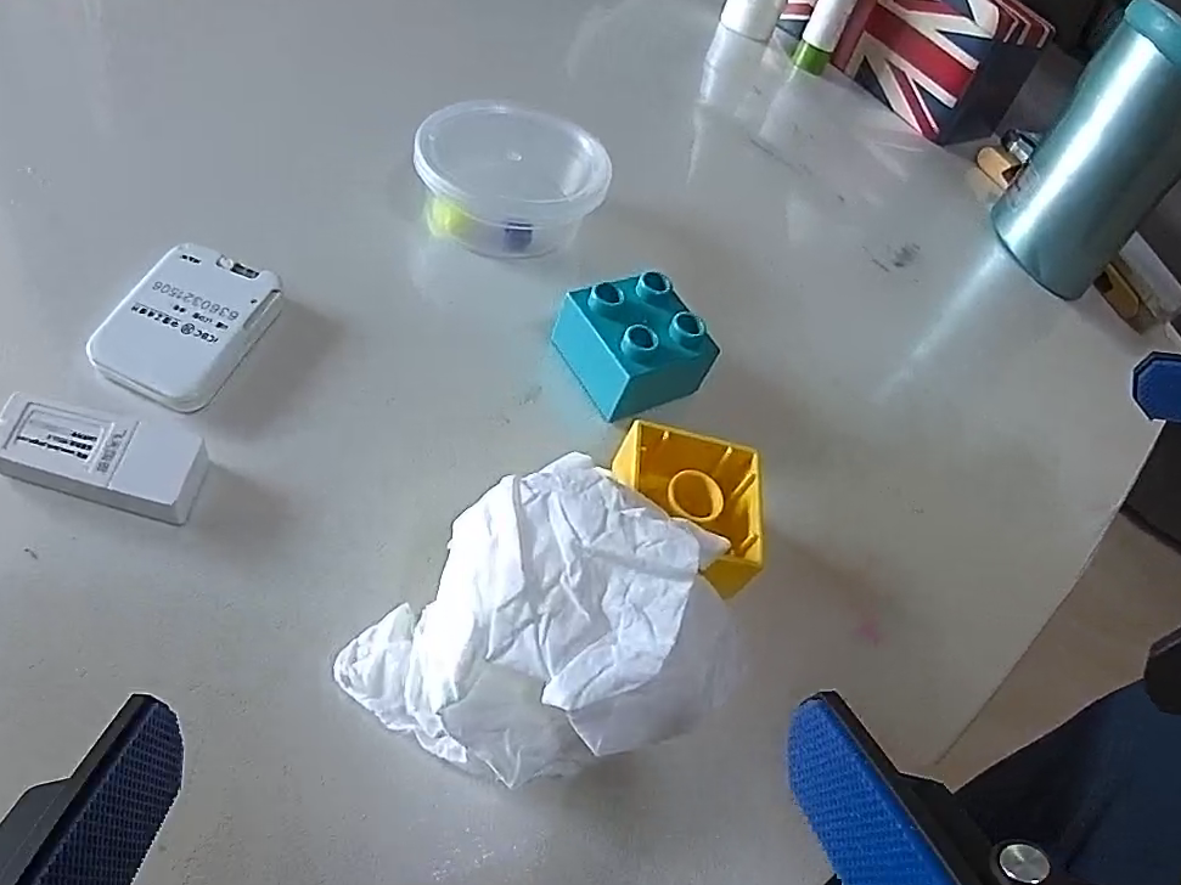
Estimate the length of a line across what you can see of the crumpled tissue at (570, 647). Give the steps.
Actual size ≈ 5.6 cm
Edges: (448, 543), (672, 735)
Apparent size = √((672 − 448)² + (735 − 543)²) = 295 px
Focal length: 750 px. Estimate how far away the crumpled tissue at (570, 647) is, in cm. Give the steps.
Depth = focal length × actual size ÷ apparent size = 750 × 5.6 ÷ 295 = 14.2 cm
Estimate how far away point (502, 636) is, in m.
0.130
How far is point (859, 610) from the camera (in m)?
0.179
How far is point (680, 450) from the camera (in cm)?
16.7
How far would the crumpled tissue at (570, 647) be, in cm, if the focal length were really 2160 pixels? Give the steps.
Depth = focal length × actual size ÷ apparent size = 2160 × 5.6 ÷ 295 = 41.0 cm
